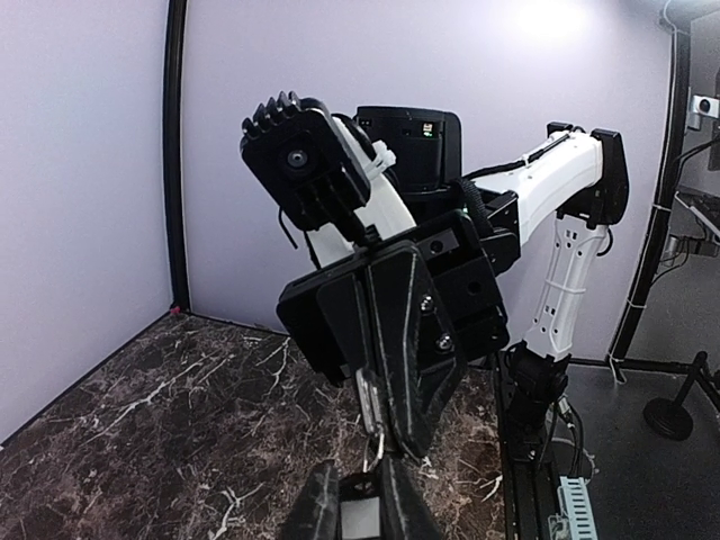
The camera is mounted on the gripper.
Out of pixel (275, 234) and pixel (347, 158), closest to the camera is pixel (347, 158).
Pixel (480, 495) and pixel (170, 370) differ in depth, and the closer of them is pixel (480, 495).
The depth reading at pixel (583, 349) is 718 mm.
